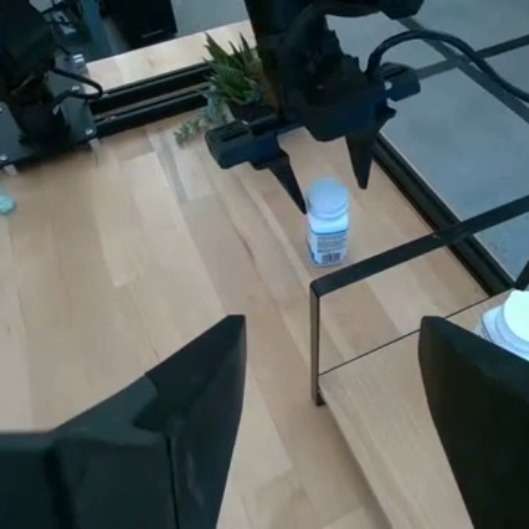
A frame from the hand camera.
1. If you spun the picture half a turn, which of the small potted plant at pixel [237, 94] or the bottle at pixel [328, 197] would sit higher in the frame?
The bottle.
2. From the camera's viewpoint, would 'go right of the bottle at pixel [328, 197]' be a good hint for finding the small potted plant at pixel [237, 94]?
No.
3. To decrease the gap between the bottle at pixel [328, 197] and the small potted plant at pixel [237, 94] by moving only the bottle at pixel [328, 197], do I sweep it right or left in the image?
Left.
